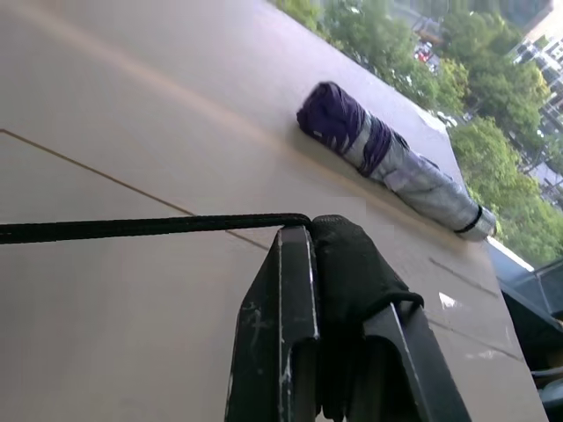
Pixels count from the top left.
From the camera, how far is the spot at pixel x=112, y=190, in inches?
About 8 inches
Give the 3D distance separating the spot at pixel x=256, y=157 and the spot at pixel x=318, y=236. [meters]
About 0.22 meters
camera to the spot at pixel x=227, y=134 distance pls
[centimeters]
About 29 centimeters
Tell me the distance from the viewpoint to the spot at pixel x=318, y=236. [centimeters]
About 8 centimeters
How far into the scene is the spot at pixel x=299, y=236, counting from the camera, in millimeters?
About 80 millimeters
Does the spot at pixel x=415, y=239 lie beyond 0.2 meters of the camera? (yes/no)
Yes
